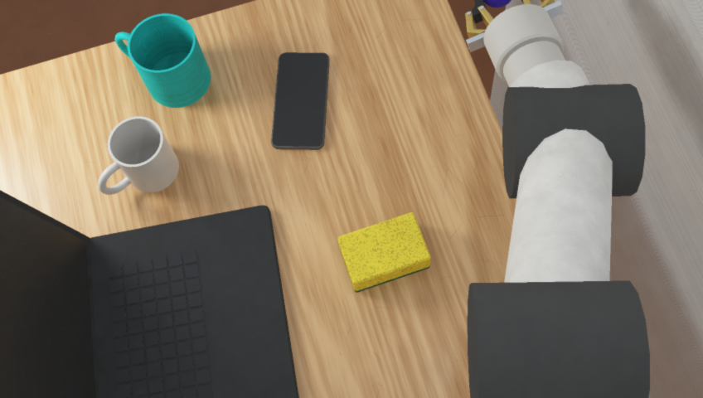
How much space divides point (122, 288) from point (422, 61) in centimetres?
49.7

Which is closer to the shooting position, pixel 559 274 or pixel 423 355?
pixel 559 274

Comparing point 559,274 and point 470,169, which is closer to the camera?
point 559,274

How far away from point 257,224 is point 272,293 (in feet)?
0.310

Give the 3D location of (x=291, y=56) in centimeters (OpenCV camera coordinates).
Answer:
(-8.3, -19.5, 120.6)

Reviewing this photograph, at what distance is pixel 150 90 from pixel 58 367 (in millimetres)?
393

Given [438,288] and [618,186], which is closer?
[618,186]

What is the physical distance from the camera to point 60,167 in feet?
3.845

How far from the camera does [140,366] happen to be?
104.9 cm

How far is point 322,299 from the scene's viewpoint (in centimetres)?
107.9

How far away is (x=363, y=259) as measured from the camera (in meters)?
1.055

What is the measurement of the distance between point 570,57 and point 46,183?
29.43 inches

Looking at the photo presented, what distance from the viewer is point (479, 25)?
2245mm

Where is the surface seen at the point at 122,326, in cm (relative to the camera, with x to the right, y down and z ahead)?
(-27.9, 15.5, 106.9)

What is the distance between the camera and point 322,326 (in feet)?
3.499

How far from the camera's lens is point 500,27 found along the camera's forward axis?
35.99 inches

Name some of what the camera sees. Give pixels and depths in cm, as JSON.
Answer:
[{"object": "sponge", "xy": [384, 252], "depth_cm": 105.7}]

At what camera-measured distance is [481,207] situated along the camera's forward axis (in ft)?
3.649
